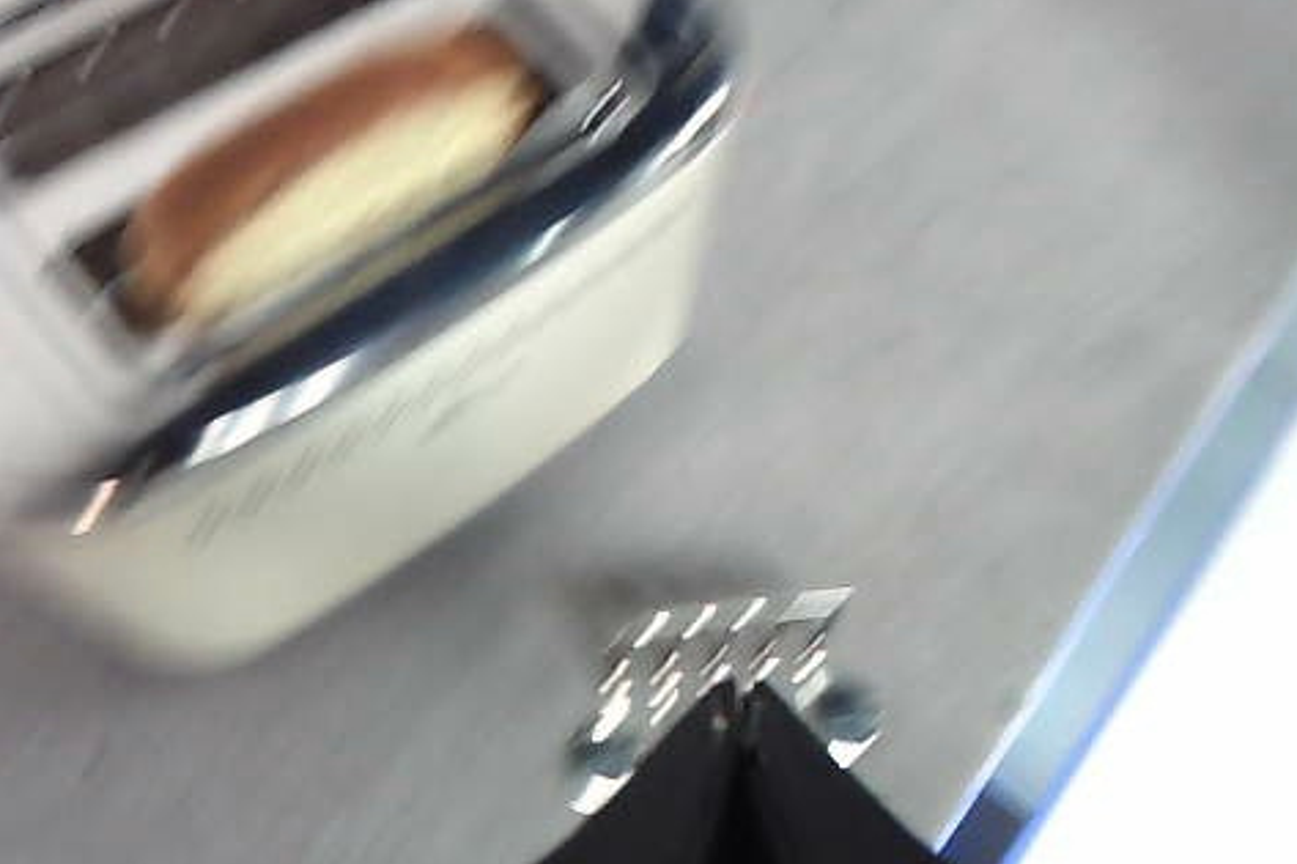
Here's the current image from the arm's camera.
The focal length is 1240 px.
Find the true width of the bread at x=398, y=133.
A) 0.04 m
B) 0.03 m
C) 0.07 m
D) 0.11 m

A)

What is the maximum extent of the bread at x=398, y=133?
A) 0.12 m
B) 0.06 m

A)

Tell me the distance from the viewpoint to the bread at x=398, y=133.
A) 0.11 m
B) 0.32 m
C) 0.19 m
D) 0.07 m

B)

